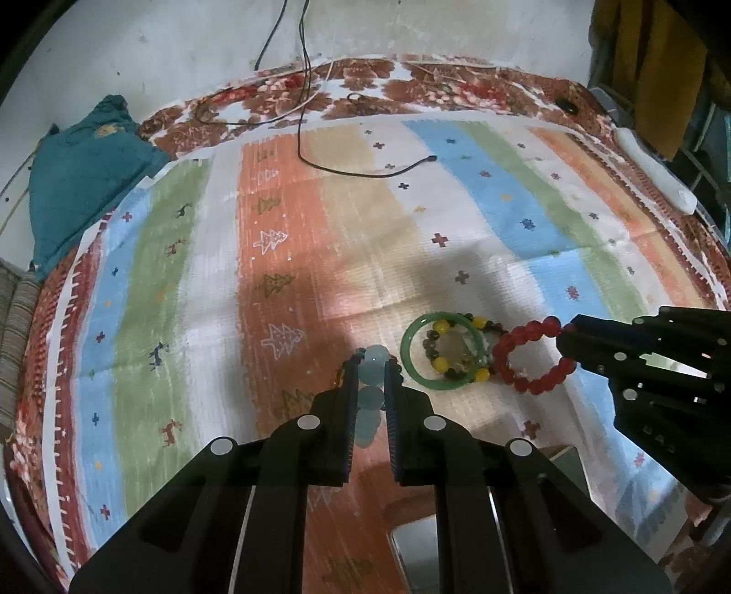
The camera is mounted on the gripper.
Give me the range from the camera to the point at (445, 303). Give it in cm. 27.3 cm
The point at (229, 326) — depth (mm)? 251 mm
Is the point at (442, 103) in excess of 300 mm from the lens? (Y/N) Y
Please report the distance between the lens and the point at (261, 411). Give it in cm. 21.2 cm
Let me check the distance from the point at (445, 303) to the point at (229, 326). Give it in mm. 215 mm
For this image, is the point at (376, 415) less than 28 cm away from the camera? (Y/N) Y
